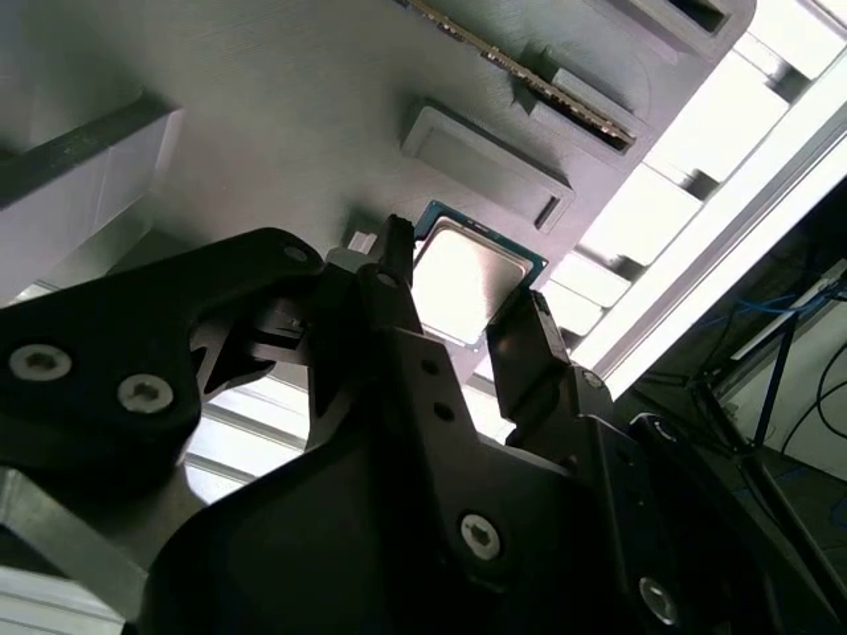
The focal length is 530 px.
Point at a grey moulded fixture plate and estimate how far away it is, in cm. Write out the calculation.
Location: (445, 142)
Edges: (414, 125), (564, 211)
Apparent span = √((564 − 414)² + (211 − 125)²) = 173 px
Real span ≈ 5.8 cm
Depth = focal length × real span / apparent span = 530 × 5.8 / 173 = 17.8 cm
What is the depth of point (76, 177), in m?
0.125
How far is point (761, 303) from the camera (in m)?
1.183
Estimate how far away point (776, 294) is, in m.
1.188
